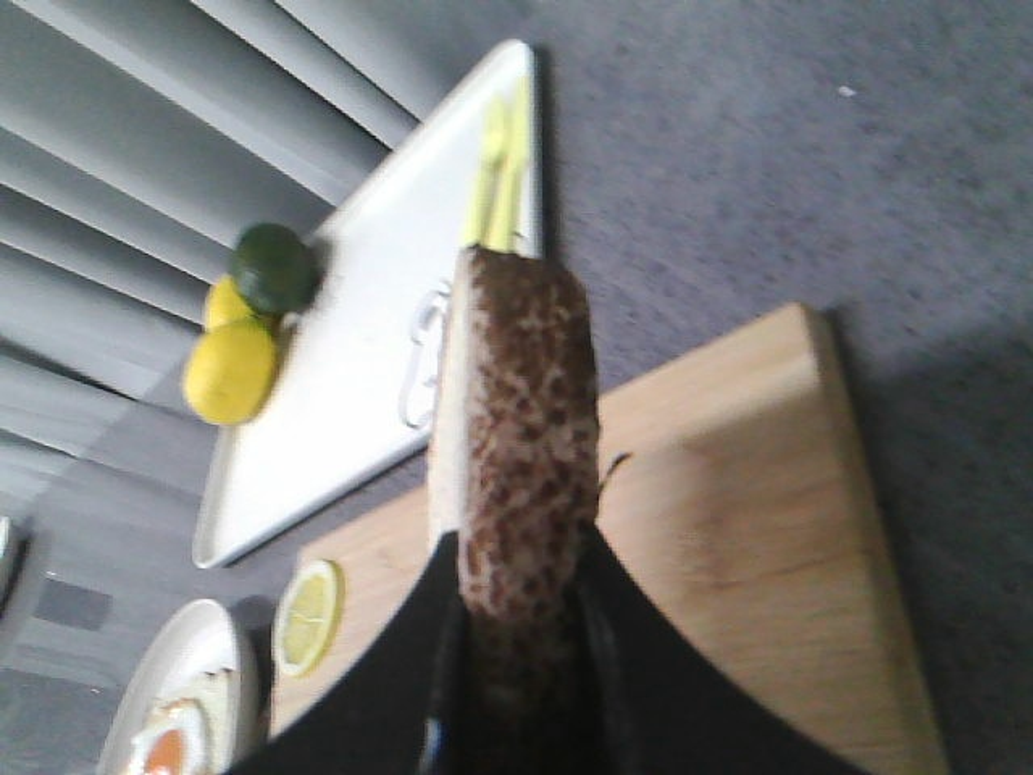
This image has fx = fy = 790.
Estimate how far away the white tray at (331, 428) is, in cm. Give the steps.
Real size ≈ 35.0 cm
Edges: (278, 532), (509, 42)
Size in pixels = √((509 - 278)² + (532 - 42)²) = 542 px
Depth = focal length · real size / size in pixels = 790 · 35.0 / 542 = 51.0 cm
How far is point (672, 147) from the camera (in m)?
0.373
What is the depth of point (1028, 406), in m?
0.208
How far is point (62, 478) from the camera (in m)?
1.114
